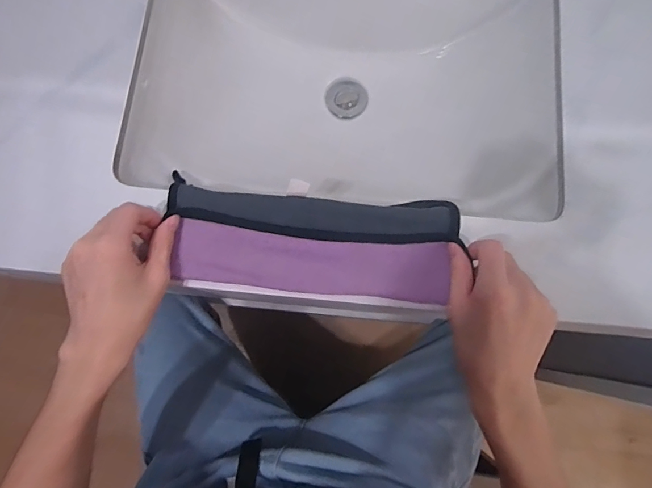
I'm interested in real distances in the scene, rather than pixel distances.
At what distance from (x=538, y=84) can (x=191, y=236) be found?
1.344 feet

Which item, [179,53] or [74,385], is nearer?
[74,385]

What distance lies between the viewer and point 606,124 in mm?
395

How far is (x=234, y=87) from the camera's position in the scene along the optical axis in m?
0.531

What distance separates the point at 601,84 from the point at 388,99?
24.9 cm

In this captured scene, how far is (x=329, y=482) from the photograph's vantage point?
1.675ft

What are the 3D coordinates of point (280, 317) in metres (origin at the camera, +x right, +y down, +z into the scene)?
(-0.140, 0.228, 1.245)

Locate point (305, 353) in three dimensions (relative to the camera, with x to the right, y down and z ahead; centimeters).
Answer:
(-6.4, 34.0, 124.2)

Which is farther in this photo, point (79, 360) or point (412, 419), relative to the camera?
point (412, 419)

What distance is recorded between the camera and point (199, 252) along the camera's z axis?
37.5 centimetres

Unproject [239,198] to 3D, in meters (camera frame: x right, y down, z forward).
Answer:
(-0.088, -0.046, 0.408)

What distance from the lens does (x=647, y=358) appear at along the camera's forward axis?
732 millimetres

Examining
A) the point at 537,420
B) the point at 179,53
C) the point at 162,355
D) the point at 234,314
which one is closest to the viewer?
the point at 537,420

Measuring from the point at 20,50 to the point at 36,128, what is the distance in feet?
0.533

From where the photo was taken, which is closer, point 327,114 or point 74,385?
point 74,385

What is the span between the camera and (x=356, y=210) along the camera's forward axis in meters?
0.403

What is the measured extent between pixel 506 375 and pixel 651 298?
175 millimetres

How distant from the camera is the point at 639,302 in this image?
1.187ft

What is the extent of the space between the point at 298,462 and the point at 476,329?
0.342 m

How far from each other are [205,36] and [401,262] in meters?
0.371

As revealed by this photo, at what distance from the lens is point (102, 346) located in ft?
1.040

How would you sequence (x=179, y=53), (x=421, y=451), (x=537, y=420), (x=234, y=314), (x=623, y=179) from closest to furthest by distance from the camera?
(x=537, y=420)
(x=623, y=179)
(x=179, y=53)
(x=421, y=451)
(x=234, y=314)

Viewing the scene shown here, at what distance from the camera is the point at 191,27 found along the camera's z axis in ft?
1.576
